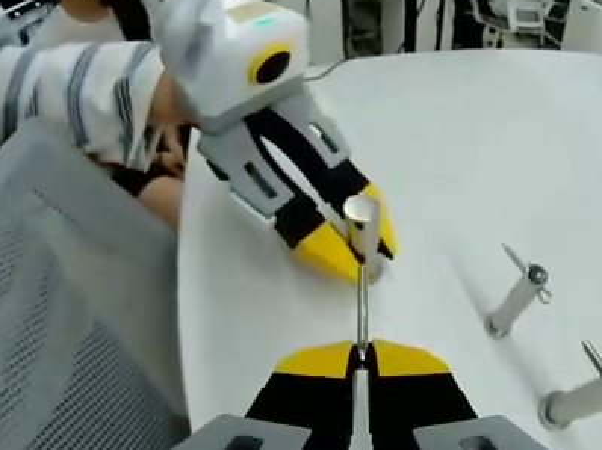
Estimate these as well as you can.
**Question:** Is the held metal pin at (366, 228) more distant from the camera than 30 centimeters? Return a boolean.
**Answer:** False

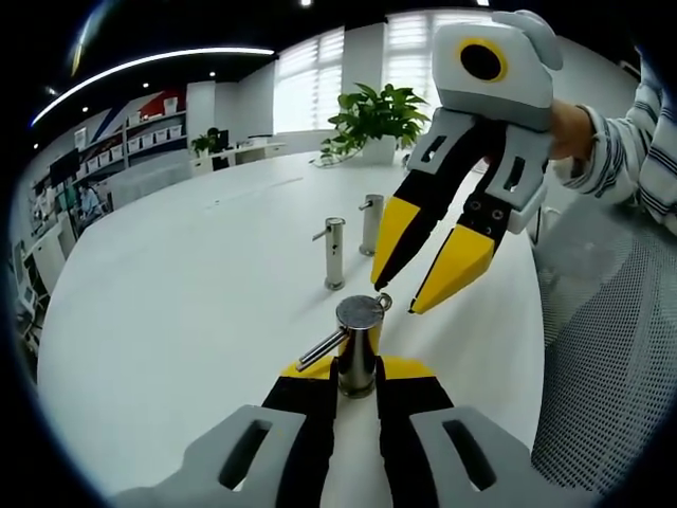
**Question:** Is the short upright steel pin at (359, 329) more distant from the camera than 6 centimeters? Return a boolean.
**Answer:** True

